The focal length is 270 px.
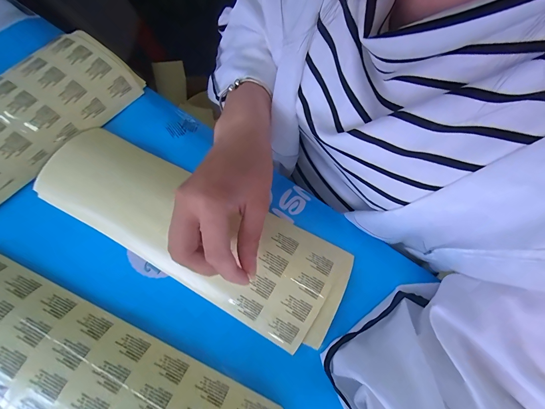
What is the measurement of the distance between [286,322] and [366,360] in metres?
0.070

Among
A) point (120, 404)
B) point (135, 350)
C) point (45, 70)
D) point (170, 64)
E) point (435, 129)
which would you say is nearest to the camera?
point (435, 129)

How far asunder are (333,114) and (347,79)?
2.9 cm

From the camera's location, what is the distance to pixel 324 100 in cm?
22.2

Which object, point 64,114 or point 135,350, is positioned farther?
point 64,114

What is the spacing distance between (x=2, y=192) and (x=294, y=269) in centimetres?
29.5

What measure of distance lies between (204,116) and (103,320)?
0.809m

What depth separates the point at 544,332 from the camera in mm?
149

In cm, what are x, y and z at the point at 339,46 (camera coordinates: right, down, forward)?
(4.8, -11.3, 19.6)

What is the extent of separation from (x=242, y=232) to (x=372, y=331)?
0.142 metres

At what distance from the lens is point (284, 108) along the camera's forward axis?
251 millimetres

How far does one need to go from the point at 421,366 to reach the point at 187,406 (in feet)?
0.581

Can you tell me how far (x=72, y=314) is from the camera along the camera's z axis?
23.3cm

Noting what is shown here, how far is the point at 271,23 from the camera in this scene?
0.839 feet

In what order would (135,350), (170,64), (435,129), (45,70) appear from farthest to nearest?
1. (170,64)
2. (45,70)
3. (135,350)
4. (435,129)

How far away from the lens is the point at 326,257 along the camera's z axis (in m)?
0.263

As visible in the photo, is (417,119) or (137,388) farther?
(137,388)

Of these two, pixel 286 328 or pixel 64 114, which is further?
pixel 64 114

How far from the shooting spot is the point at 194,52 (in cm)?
147.8

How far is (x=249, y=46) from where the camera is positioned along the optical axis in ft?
0.963

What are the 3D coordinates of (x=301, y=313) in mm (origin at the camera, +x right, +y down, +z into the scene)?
(26, 97, 243)

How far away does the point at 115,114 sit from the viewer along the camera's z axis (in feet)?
1.041

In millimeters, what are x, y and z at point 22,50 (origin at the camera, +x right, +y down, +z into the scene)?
(-357, -220, 390)
